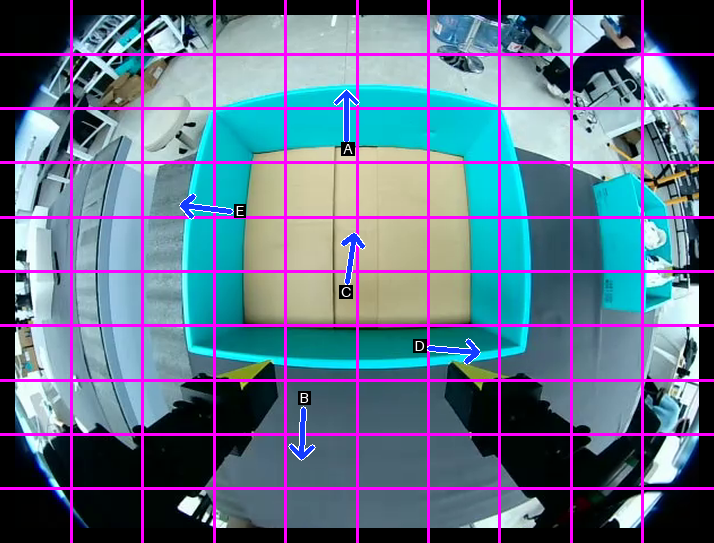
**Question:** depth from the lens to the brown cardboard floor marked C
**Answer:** 34.3 centimetres.

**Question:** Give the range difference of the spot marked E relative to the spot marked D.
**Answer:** 15.0 centimetres.

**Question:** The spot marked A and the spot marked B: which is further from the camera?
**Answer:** The spot marked B.

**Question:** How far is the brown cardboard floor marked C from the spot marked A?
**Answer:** 19.9 centimetres.

